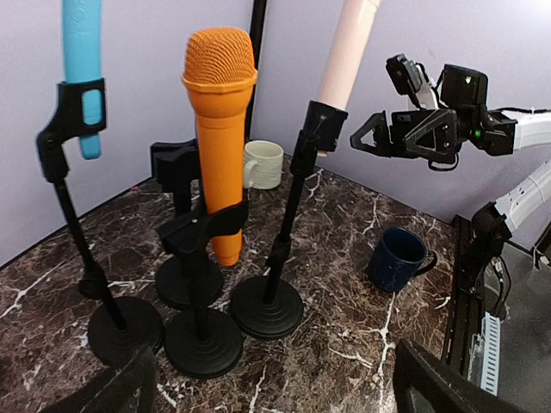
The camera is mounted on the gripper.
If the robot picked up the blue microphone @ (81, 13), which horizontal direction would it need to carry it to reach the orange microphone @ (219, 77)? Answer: right
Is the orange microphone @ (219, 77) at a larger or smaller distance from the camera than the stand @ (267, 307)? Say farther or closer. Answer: closer
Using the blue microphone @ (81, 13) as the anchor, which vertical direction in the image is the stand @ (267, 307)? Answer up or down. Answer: down
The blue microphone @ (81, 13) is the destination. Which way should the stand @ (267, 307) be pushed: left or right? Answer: left
